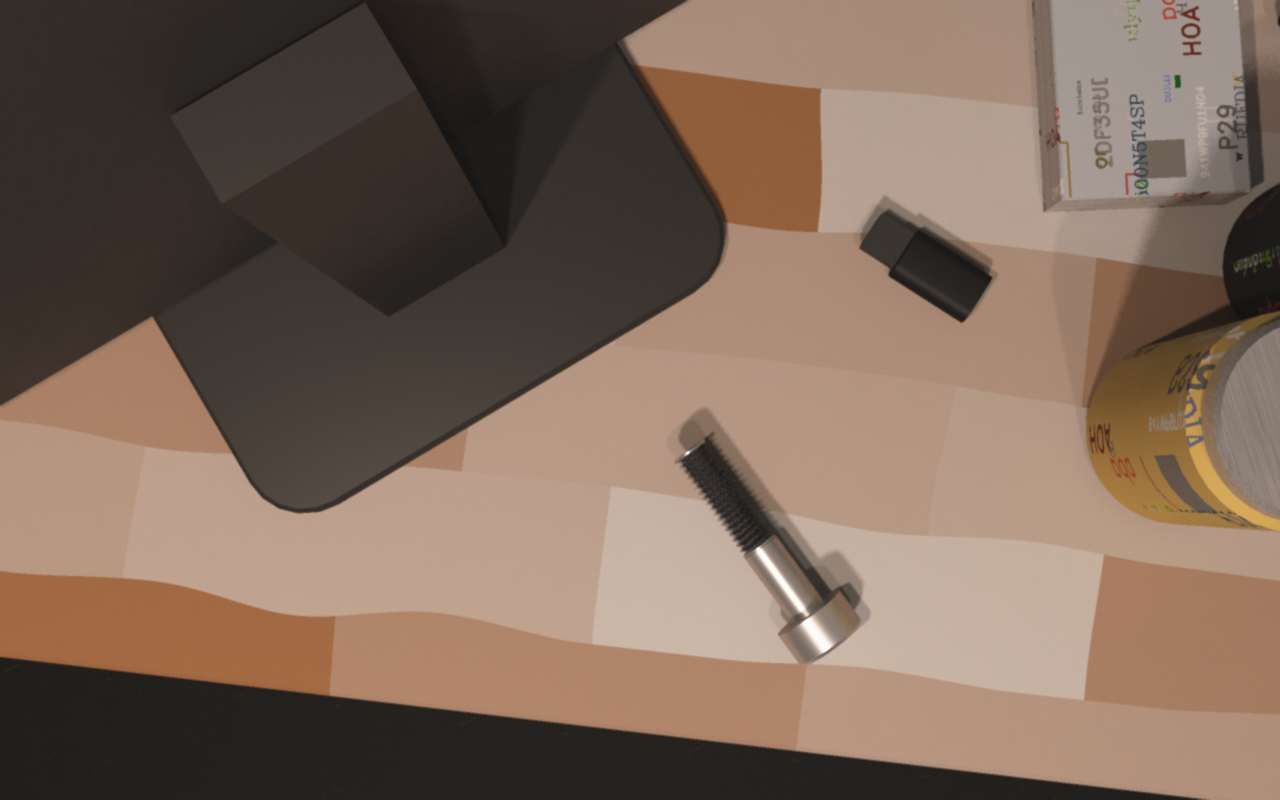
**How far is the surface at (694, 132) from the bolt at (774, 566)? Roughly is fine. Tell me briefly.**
Close to 18 cm.

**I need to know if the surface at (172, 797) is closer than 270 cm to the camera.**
Yep

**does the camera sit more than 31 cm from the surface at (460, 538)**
Yep

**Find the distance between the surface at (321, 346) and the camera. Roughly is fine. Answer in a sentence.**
It's about 67 cm away.

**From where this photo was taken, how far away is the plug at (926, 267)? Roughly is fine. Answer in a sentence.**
The plug at (926, 267) sits about 67 cm away.

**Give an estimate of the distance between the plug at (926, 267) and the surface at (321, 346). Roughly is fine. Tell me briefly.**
Around 25 cm, point to point.

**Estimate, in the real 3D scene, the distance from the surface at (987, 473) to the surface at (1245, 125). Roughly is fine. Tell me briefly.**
Somewhere around 17 cm.

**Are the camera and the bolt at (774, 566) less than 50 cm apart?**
Nope

